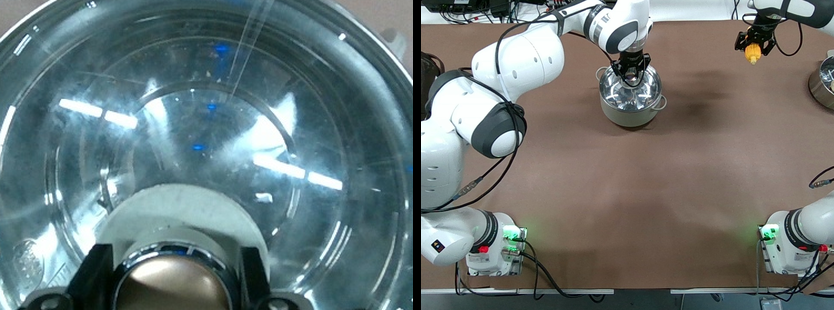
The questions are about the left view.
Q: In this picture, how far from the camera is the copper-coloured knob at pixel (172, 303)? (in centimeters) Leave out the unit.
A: 13.7
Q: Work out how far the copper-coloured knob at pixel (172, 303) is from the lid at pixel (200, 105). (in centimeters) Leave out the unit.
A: 10.1
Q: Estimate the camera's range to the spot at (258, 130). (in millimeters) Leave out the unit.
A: 212
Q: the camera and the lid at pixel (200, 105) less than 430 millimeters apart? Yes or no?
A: Yes.
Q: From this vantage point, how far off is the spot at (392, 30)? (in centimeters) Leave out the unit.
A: 28.7
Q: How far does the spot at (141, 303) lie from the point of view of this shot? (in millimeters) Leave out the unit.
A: 138
